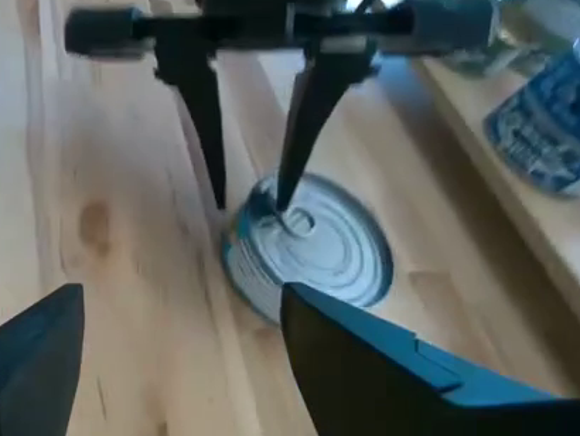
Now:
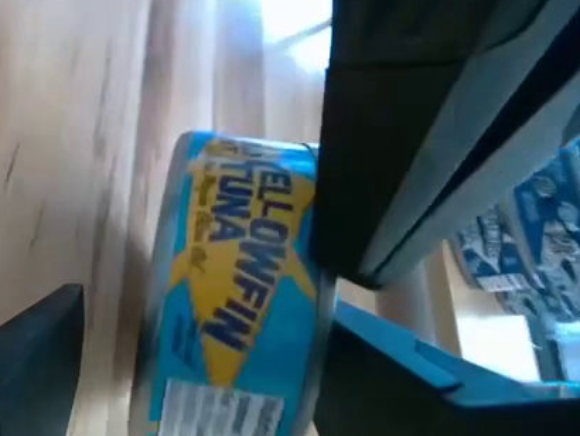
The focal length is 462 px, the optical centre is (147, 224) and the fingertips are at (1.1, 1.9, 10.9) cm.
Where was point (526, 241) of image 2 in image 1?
out of view
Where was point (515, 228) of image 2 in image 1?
[563, 136]
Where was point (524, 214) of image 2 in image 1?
[563, 122]
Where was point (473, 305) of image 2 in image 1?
out of view
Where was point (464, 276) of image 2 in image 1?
[543, 192]
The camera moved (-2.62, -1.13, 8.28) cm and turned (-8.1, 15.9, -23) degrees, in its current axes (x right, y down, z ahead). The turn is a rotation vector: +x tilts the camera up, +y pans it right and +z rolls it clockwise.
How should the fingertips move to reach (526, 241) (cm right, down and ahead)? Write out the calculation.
Match in image 1: out of view, so can't triangulate
Depth by eye: about 25.5 cm
Right of the camera: about 21.2 cm
Down from the camera: about 0.9 cm
From the fingertips = (right, down, depth) - fingertips = (21.2, 0.9, 25.5) - (1.1, 1.9, 10.9) = (20.1, -1.0, 14.6) cm
Would closing now pinch that exact spot? no
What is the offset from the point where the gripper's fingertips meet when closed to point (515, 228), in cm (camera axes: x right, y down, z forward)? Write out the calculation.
Match in image 1: (563, 136)
Lens distortion: small
Without the rotation = (563, 136) rotated by (8.1, -15.9, 23) degrees = (391, 211)
Disparity in x = 391 - 515 = -124 px
Pixels from centre = 391 - 147 = 244 px
Depth = (focal length * move right - pixels from centre * move ahead) / disparity = (462 * (-2.62) - 244 * 8.28) / (-124) = (-1210.44 - 2020.32) / (-124) = -3230.76 / (-124) = 26.1 cm
Right of the camera: about 21.1 cm
Down from the camera: about 0.2 cm
From the fingertips = (right, down, depth) - fingertips = (21.1, 0.2, 26.1) - (1.1, 1.9, 10.9) = (20.0, -1.7, 15.2) cm
Would closing now pinch that exact spot? no
